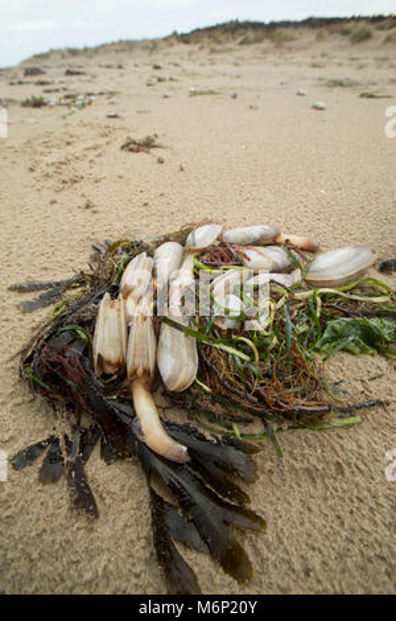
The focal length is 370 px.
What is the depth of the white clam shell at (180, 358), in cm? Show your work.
Opposite edges: (178, 316), (177, 392)
Actual span ≈ 9.4 cm
Span in the image = √((178 - 177)² + (392 - 316)²) = 76 px
Distance from the camera = focal length × actual span / span in the image = 370 × 9.4 / 76 = 45.8 cm
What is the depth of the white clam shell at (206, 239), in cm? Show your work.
Opposite edges: (185, 242), (221, 231)
Actual span ≈ 6.6 cm
Span in the image = √((221 - 185)² + (242 - 231)²) = 38 px
Distance from the camera = focal length × actual span / span in the image = 370 × 6.6 / 38 = 64.3 cm
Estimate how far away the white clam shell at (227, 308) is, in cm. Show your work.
Opposite edges: (228, 294), (228, 329)
Actual span ≈ 4.8 cm
Span in the image = 329 - 294 = 35 px
Distance from the camera = focal length × actual span / span in the image = 370 × 4.8 / 35 = 50.7 cm
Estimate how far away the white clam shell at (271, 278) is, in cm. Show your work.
Opposite edges: (247, 283), (301, 277)
Actual span ≈ 8.6 cm
Span in the image = √((301 - 247)² + (283 - 277)²) = 54 px
Distance from the camera = focal length × actual span / span in the image = 370 × 8.6 / 54 = 58.9 cm
